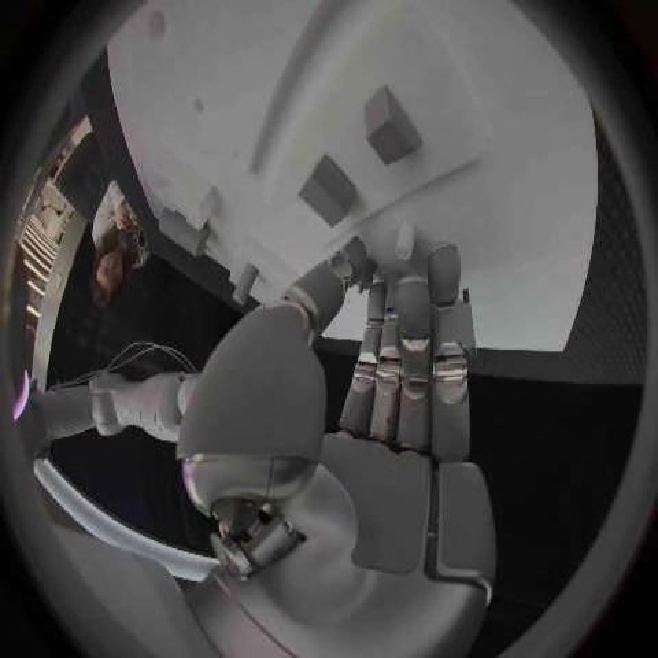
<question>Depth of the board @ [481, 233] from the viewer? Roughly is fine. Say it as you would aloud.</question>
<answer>seven centimetres</answer>
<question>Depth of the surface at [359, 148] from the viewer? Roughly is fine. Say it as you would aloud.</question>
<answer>six centimetres</answer>
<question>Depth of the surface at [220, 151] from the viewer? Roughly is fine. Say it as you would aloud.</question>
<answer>nine centimetres</answer>
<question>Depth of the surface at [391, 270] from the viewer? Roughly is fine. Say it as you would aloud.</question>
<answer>thirteen centimetres</answer>
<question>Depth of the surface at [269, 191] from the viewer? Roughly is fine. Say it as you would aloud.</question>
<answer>eleven centimetres</answer>
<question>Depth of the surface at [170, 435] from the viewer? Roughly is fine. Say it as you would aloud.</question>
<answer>twenty-five centimetres</answer>
